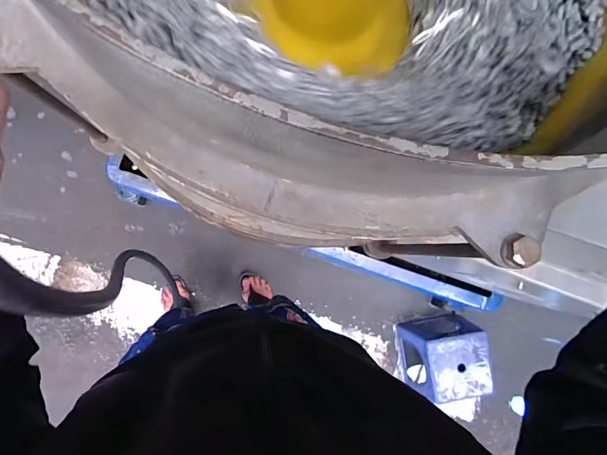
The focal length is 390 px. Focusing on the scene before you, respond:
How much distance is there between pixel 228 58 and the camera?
0.42 m

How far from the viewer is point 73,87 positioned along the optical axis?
0.950 ft

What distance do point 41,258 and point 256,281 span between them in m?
0.74

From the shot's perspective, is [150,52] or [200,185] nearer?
[150,52]

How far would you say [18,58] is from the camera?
0.28 meters

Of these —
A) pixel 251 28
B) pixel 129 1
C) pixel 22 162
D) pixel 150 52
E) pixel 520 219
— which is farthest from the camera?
pixel 22 162

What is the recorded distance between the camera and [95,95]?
0.954 ft

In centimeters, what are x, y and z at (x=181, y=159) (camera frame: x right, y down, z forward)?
(-9.7, -5.4, 30.2)

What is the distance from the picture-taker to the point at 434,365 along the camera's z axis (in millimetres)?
1355

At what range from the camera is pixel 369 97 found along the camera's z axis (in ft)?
1.59

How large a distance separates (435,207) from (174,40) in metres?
0.30

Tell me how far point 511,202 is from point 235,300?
120.3 centimetres

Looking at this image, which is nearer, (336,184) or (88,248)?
(336,184)

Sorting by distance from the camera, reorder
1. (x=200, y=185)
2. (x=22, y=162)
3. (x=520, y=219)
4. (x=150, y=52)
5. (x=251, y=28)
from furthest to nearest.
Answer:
(x=22, y=162), (x=251, y=28), (x=520, y=219), (x=200, y=185), (x=150, y=52)

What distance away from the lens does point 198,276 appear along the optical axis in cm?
139.7

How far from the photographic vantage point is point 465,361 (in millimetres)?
1395

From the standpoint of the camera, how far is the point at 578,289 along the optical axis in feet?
2.20

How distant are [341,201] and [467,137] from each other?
0.24 metres

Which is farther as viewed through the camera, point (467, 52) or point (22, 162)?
point (22, 162)

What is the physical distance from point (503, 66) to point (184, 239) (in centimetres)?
114.0

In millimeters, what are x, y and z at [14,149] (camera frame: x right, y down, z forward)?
(-987, -265, 1265)

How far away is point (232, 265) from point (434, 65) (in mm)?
1077

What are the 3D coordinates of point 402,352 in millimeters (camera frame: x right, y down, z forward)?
(372, 476, 1518)
